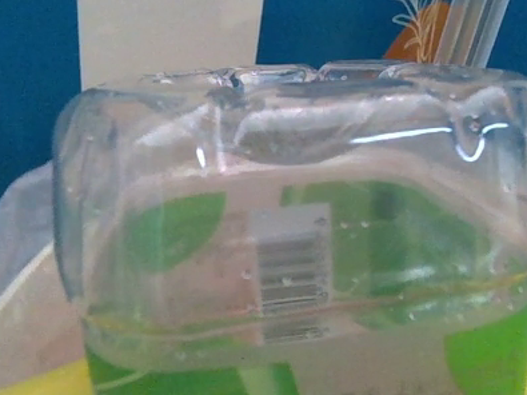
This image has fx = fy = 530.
What is the current distance between the fingertips and the green-labelled bottle near [302, 258]?
3.9 centimetres

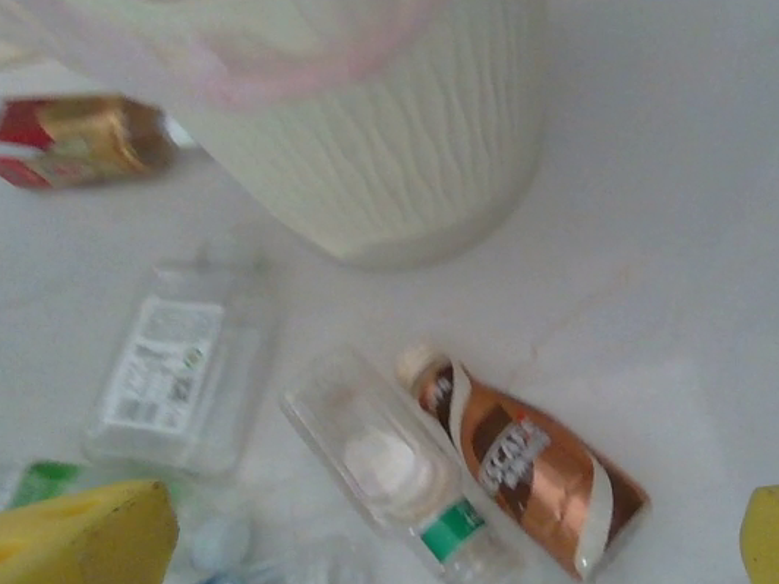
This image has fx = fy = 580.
What is the current distance between the fingertips and the brown-labelled bottle?
20.6 centimetres

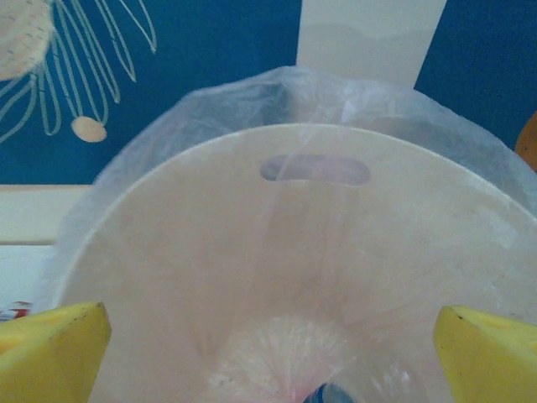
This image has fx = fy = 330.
What is the current distance between the fingertips and the bin near [168, 252]?
16.5 centimetres

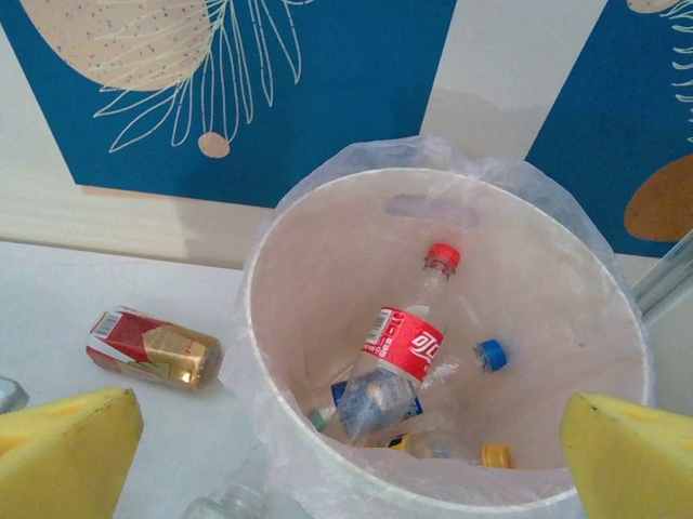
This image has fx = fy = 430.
What is the current distance between the fingertips and the bin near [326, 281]?
32.6 centimetres

